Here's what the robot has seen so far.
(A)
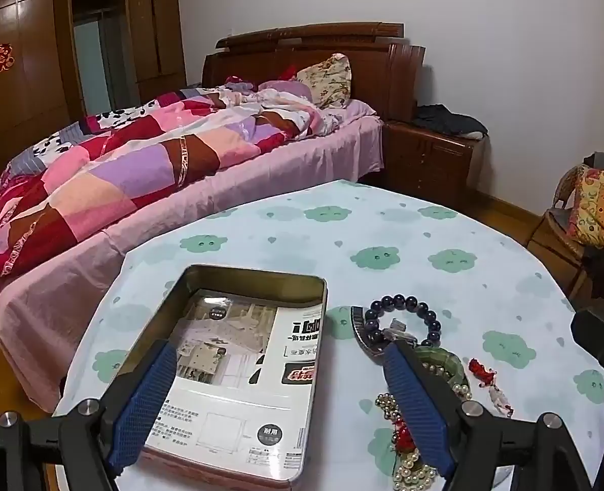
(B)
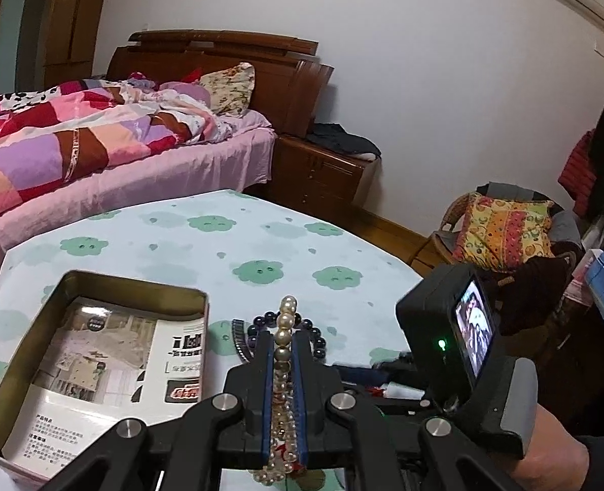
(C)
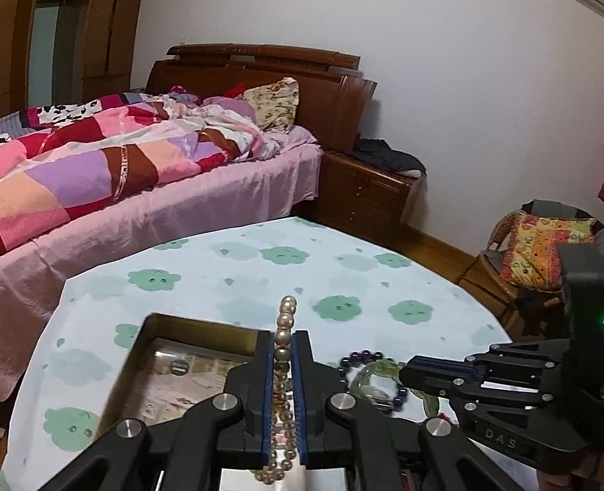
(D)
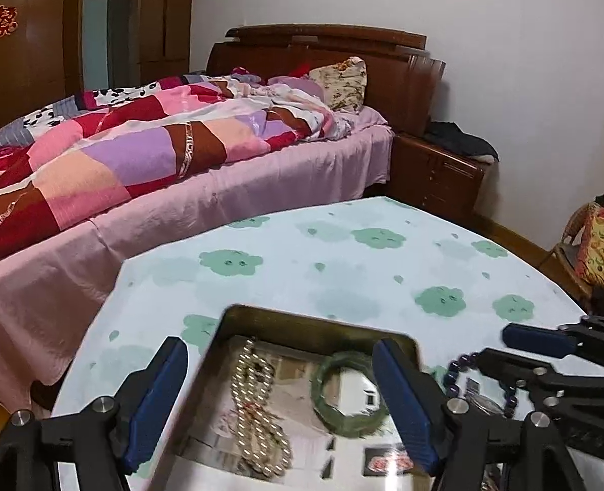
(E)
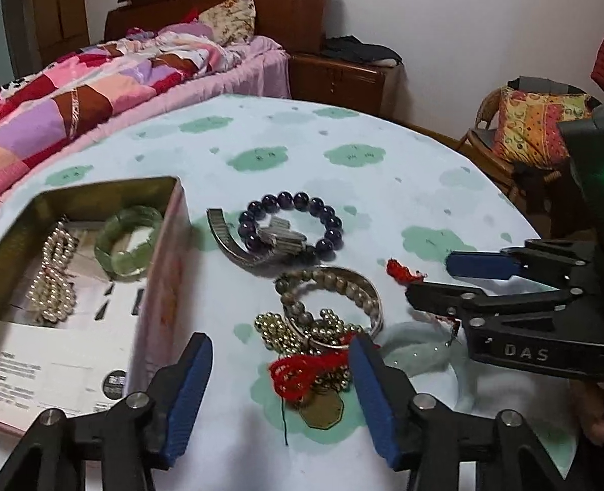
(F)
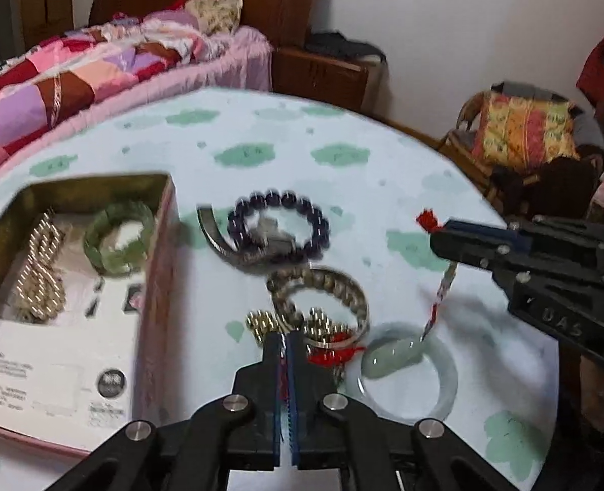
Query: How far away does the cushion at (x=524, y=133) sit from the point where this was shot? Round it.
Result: 0.8 meters
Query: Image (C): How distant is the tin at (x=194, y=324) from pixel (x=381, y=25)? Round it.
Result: 2.0 meters
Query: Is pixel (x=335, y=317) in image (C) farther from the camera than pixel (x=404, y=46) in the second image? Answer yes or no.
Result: no
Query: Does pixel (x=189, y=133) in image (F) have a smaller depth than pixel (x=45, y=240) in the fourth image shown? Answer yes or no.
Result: yes
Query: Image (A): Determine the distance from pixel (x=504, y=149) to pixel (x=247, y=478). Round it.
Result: 2.0 meters
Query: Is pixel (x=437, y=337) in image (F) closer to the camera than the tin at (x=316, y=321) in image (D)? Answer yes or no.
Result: yes
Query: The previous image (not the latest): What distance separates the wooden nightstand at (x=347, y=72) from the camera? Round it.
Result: 1.4 meters
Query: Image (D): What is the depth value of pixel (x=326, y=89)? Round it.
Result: 1.6 meters
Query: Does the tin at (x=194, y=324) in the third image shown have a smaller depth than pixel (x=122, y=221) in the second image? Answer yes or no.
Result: yes
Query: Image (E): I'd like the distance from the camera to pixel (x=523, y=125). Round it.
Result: 0.8 meters
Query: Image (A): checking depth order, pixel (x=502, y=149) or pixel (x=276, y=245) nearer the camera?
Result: pixel (x=276, y=245)
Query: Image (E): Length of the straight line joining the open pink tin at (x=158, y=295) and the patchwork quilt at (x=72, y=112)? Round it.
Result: 0.9 meters
